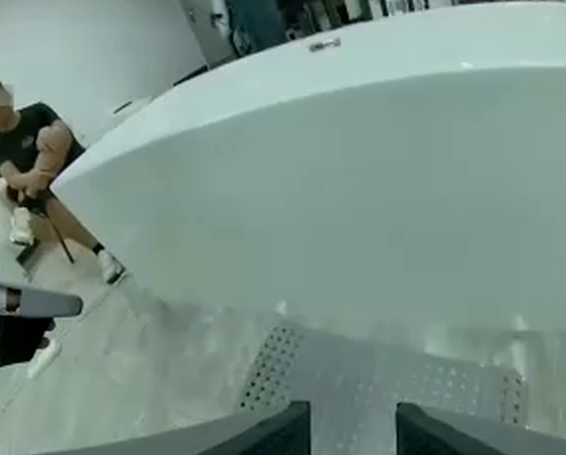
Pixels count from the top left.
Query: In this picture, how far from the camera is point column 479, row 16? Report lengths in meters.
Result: ~0.609 meters
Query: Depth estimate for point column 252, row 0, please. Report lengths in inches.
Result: ~85.0 inches
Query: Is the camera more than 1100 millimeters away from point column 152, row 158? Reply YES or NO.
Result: NO
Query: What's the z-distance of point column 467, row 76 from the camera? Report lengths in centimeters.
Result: ~27.9 centimeters
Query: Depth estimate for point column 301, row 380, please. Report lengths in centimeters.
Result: ~68.5 centimeters
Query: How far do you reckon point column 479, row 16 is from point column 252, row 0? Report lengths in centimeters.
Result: ~212.2 centimeters
